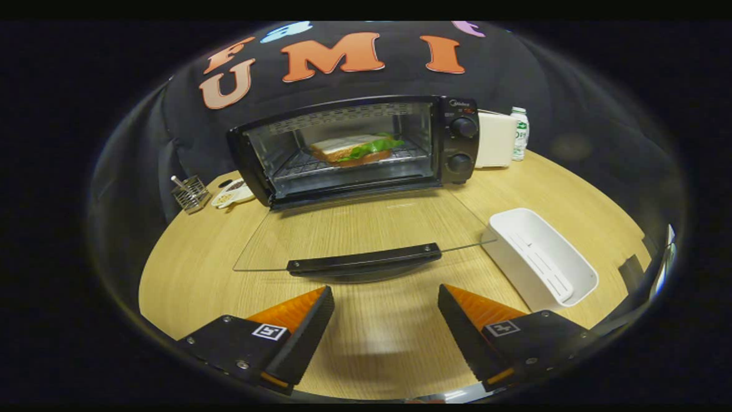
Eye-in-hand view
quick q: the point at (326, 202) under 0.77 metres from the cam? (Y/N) Y.
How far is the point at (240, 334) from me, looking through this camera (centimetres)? 6.2 centimetres.
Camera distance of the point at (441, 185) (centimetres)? 30.3 centimetres.
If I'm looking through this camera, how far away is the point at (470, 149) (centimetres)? 26.8 centimetres.
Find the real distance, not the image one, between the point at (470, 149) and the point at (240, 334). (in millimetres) 340 millimetres.
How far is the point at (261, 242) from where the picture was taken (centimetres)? 29.0 centimetres.
